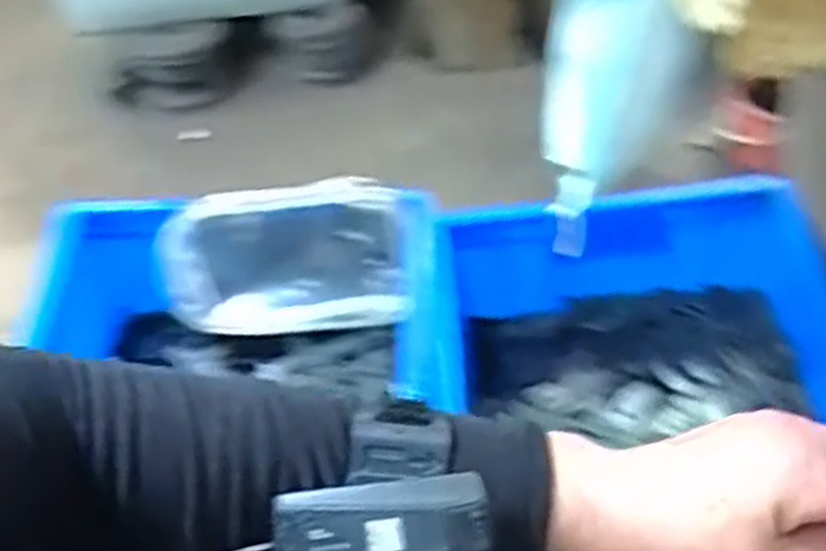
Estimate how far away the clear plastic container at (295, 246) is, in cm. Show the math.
Opposite edges: (158, 266), (403, 245)
Real size ~ 20.6 cm
Apparent size = sqrt((403 - 158)**2 + (266 - 245)**2) = 246 px
Focal length ~ 930 px
Distance from the camera = focal length * real size / apparent size = 930 * 20.6 / 246 = 77.9 cm
